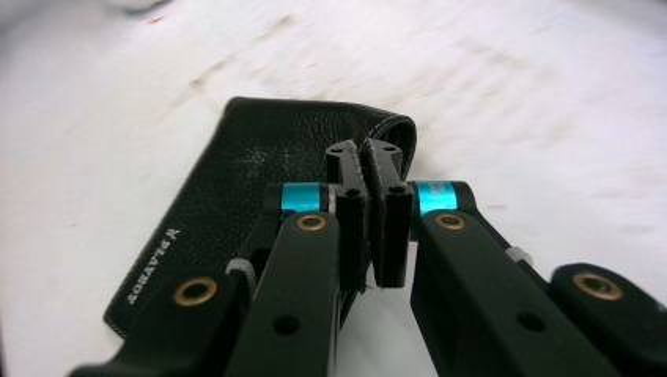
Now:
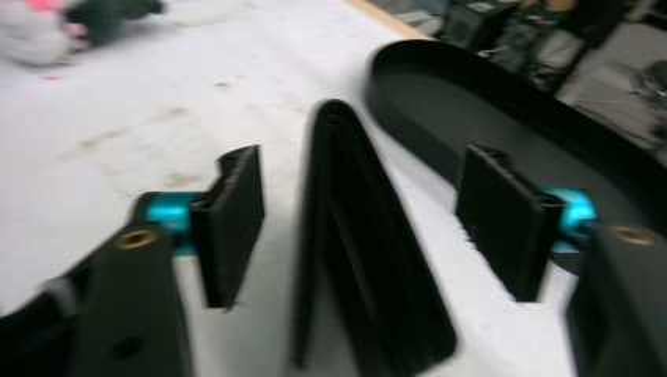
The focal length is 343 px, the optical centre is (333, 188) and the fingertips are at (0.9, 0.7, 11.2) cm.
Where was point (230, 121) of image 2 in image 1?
[350, 18]
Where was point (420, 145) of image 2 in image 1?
out of view
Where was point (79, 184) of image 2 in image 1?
[195, 129]
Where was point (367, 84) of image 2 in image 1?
out of view
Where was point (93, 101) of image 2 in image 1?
[196, 33]
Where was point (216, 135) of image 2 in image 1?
[335, 40]
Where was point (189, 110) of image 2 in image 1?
[297, 16]
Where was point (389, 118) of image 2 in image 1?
out of view
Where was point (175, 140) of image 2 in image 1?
[288, 57]
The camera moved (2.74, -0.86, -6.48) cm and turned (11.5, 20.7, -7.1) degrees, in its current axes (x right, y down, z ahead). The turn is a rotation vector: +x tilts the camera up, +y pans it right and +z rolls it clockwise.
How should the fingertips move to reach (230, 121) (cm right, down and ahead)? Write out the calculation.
Match in image 1: (350, 18)
Lens distortion: small
Corrected for the turn = (350, 18) rotated by (-11.5, -20.7, 7.1) degrees = (242, 88)
Parallax in y = 88 - 121 = -33 px
Pixels from centre = 88 - 188 = -100 px
Depth = (focal length × move down - pixels from centre × move ahead) / parallax = (343 × (-0.86) - (-100) × (-6.48)) / (-33) = (-294.98 - 648) / (-33) = -942.98 / (-33) = 28.6 cm
Right of the camera = (x - centre x) × depth / focal length = (230 - 333) × 28.6 / 343 = -8.6 cm
Down from the camera = (y - centre y) × depth / focal length = (121 - 188) × 28.6 / 343 = -5.6 cm
From the fingertips = (right, down, depth) - fingertips = (-8.6, -5.6, 28.6) - (0.9, 0.7, 11.2) = (-9.5, -6.3, 17.4) cm
Between the fingers? no
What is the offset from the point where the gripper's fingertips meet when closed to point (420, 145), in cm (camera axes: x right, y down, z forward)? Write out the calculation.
Match in image 1: out of view, so can't triangulate
Depth ≈ 27.5 cm
Right of the camera = (x - centre x) × depth / focal length = (420 - 333) × 27.5 / 343 = 7.0 cm
Down from the camera = (y - centre y) × depth / focal length = (145 - 188) × 27.5 / 343 = -3.4 cm
From the fingertips = (right, down, depth) - fingertips = (7.0, -3.4, 27.5) - (0.9, 0.7, 11.2) = (6.1, -4.1, 16.3) cm
Between the fingers? no
